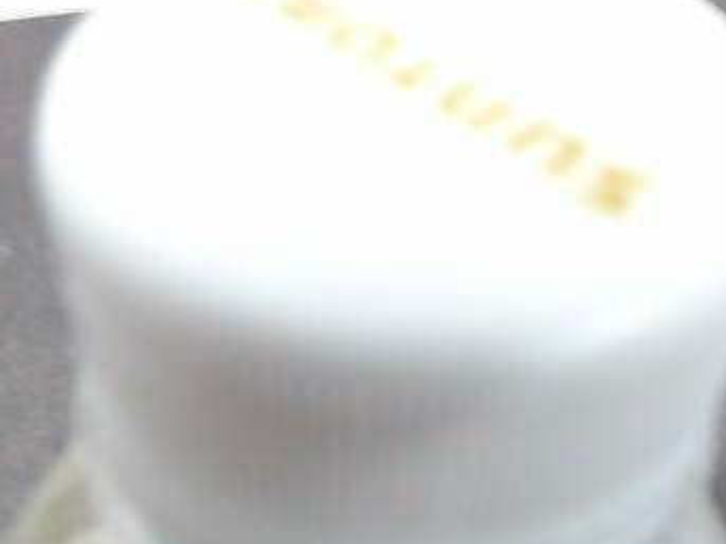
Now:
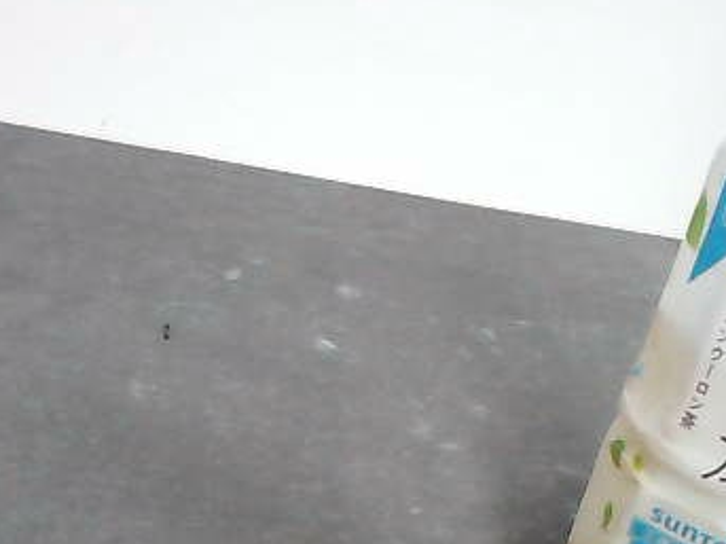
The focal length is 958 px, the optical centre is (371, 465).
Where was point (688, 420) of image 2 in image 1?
out of view
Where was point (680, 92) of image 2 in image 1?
out of view
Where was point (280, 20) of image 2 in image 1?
out of view
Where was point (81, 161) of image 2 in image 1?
out of view
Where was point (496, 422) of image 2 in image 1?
hidden
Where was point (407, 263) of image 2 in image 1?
hidden
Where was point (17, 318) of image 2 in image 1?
out of view
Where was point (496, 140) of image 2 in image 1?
out of view
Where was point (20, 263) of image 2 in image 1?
out of view
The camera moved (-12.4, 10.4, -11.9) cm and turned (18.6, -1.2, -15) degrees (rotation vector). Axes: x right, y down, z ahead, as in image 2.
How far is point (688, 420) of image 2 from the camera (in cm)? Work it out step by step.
In image 1: out of view, so can't triangulate
Estimated depth ≈ 21.7 cm
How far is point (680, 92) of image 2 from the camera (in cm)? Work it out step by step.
In image 1: out of view, so can't triangulate
Estimated depth ≈ 68.6 cm
